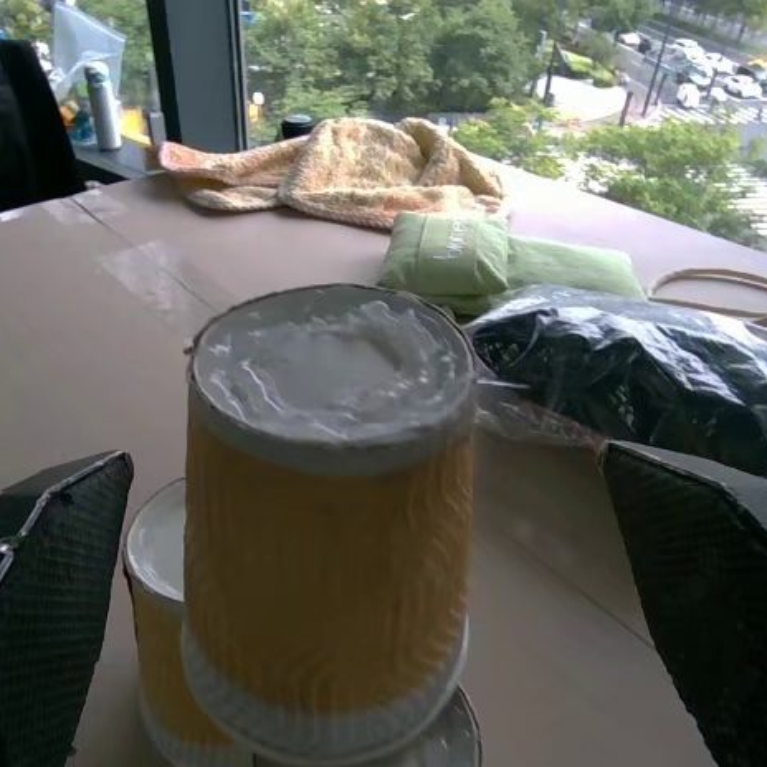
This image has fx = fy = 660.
The object referred to as the top cup is roughly 8 centimetres long.
The physical width of the top cup comes out to 5 centimetres.
From where the picture was taken, the top cup is about 9 centimetres away.
